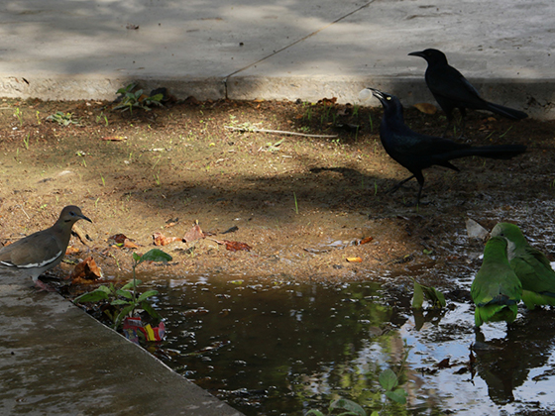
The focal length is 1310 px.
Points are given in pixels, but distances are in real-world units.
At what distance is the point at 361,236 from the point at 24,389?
423 centimetres

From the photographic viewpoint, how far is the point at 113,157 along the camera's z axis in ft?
38.4

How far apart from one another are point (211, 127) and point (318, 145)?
1.29 m

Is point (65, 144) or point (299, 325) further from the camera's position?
point (65, 144)

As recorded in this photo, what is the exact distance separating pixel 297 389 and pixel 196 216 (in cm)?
415

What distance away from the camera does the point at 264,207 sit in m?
9.61

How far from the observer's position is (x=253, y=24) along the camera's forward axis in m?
18.6

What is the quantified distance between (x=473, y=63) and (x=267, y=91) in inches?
87.3

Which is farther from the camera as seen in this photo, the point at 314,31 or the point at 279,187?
the point at 314,31

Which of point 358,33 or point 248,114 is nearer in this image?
point 248,114

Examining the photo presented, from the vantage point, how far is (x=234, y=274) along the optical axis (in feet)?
25.3

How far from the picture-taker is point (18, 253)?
667 centimetres

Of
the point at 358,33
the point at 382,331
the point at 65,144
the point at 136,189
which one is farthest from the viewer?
the point at 358,33

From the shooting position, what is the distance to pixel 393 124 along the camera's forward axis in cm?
963

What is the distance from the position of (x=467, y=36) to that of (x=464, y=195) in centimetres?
666

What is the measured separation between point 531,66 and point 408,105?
138 centimetres

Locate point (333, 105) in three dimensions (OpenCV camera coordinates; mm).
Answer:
(583, -1067, 13619)

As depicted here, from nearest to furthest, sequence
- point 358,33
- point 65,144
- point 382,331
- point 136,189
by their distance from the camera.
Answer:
1. point 382,331
2. point 136,189
3. point 65,144
4. point 358,33

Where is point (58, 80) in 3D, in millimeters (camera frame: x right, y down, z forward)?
(-2401, -1399, 14376)

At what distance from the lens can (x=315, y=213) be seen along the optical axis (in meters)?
9.38

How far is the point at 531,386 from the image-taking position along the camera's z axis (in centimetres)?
536

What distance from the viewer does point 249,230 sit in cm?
887

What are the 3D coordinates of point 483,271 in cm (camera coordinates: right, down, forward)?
(100, 31, 638)
